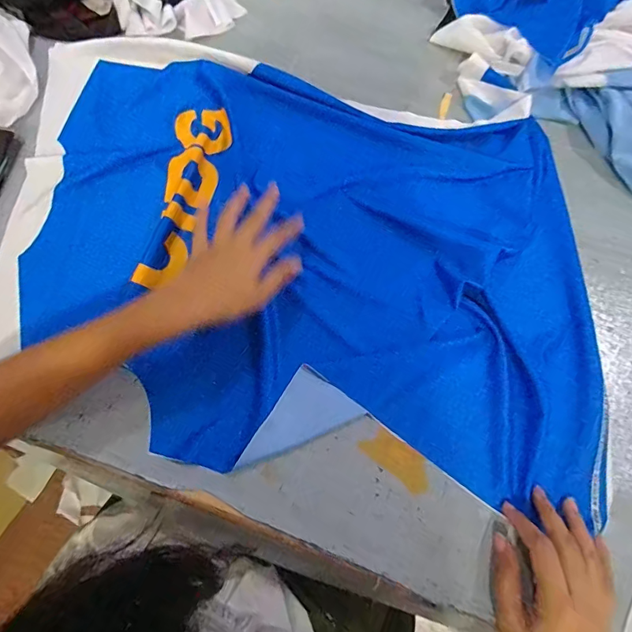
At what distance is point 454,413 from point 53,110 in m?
0.572

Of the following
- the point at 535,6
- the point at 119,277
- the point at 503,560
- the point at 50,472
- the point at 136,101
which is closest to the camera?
the point at 503,560

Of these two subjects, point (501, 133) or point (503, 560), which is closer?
point (503, 560)

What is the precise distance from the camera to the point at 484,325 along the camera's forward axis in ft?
1.433

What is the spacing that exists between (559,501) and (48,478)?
42.02 inches

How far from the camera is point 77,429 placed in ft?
1.236

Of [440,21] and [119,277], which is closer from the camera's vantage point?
[119,277]

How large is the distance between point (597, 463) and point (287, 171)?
0.423 metres

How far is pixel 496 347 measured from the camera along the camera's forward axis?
1.422 ft

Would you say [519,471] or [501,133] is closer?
[519,471]

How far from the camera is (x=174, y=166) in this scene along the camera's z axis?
0.460 metres

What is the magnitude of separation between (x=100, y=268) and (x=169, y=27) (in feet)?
1.140

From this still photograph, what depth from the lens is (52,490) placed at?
98.7cm

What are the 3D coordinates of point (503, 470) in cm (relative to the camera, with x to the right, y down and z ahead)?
(16.7, 13.8, 40.3)

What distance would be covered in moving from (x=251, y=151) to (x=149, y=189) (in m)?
0.125

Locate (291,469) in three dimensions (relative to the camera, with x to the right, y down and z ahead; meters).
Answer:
(-0.025, 0.136, 0.383)

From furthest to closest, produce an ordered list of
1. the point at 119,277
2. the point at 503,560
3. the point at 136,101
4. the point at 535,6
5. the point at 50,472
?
the point at 50,472 → the point at 535,6 → the point at 136,101 → the point at 119,277 → the point at 503,560

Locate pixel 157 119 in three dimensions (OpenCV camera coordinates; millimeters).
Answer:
(-192, -237, 476)

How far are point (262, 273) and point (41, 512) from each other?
97.6 centimetres

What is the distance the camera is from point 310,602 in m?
0.461

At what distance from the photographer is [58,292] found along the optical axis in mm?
407

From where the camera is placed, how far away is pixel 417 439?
407 mm

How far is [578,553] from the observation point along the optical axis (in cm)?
35.3
